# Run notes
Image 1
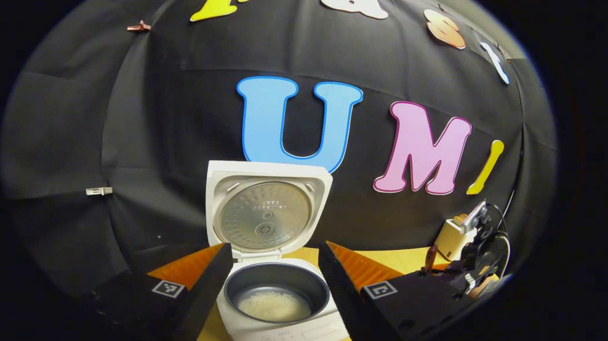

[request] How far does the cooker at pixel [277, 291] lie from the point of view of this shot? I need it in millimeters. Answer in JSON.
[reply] {"value_mm": 379}
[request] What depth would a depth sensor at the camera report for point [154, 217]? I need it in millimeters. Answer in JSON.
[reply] {"value_mm": 502}
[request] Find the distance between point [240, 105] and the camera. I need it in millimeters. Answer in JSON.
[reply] {"value_mm": 452}
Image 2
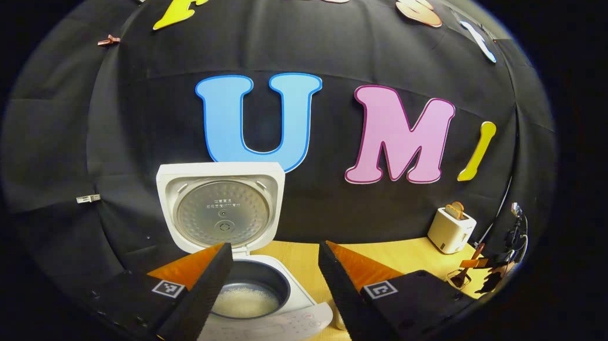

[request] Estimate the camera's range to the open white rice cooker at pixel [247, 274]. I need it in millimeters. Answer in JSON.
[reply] {"value_mm": 386}
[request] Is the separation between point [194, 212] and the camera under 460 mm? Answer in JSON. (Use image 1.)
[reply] {"value": false}
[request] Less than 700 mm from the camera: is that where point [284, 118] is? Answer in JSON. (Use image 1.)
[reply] {"value": true}
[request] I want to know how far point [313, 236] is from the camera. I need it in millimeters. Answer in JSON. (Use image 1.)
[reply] {"value_mm": 623}
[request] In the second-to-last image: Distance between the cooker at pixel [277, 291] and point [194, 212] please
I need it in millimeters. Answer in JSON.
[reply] {"value_mm": 437}
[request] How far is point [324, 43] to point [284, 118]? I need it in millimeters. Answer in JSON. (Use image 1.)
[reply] {"value_mm": 277}
